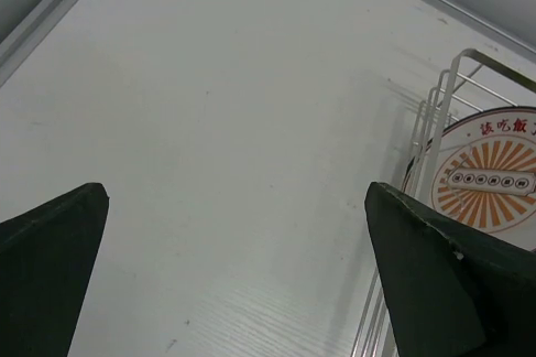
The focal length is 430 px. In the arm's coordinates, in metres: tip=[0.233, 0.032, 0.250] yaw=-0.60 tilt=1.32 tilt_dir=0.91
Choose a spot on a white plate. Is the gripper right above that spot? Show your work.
White plate: at (515, 177)
Going straight down, the gripper lands at: (174, 282)
Gap right in the image ~ 0.290 m
Gap up in the image ~ 0.083 m
Image right, in the arm's axes = (cos(yaw), sin(yaw)) = (cos(-0.60), sin(-0.60)) = (0.825, -0.565)
Image up, in the arm's axes = (-sin(yaw), cos(yaw)) = (0.565, 0.825)
Move = gap right * image right + gap up * image up = 0.290 * (0.825, -0.565) + 0.083 * (0.565, 0.825) = (0.286, -0.095) m
New position = tip + move = (0.233, 0.032) + (0.286, -0.095) = (0.519, -0.063) m
Distance to move = sqrt(0.286**2 + (-0.095)**2) = 0.301 m
Lined up (within 0.02 m)? 0.301 >= 0.02, so no
